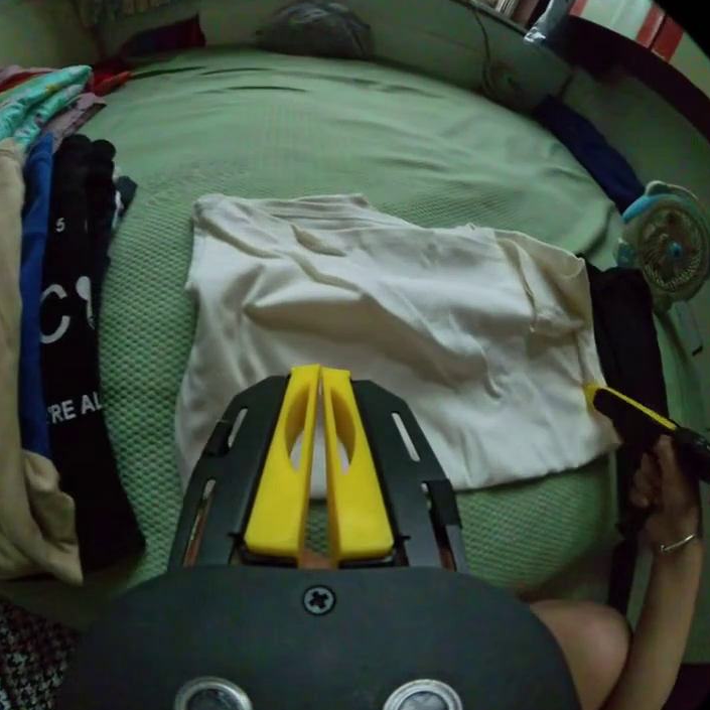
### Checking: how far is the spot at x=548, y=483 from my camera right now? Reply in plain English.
I'd estimate 0.244 meters.

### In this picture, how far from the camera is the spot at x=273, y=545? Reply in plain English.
The depth is 0.056 meters.

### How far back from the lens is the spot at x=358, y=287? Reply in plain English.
0.222 meters, roughly.

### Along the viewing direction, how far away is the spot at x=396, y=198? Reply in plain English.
I'd say 0.335 meters.

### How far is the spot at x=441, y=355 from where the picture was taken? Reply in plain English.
About 0.244 meters from the camera.

